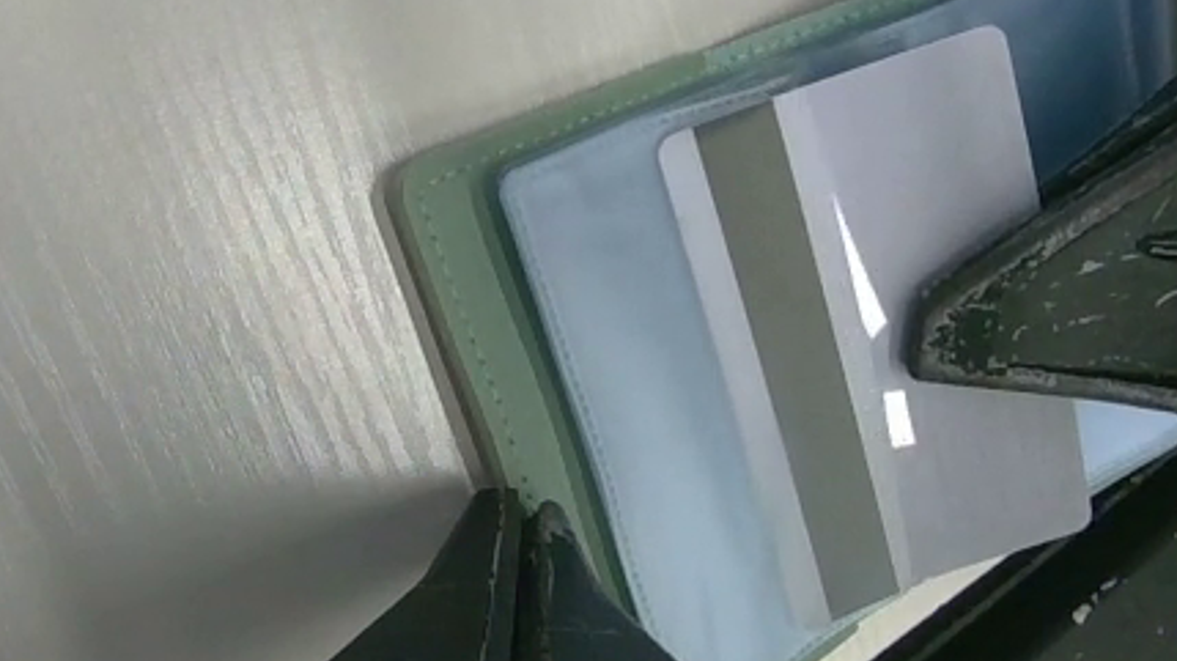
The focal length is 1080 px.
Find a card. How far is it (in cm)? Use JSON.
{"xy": [827, 198], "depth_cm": 15.9}
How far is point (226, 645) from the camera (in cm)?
13.3
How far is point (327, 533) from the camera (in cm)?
13.9
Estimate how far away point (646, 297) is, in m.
0.158
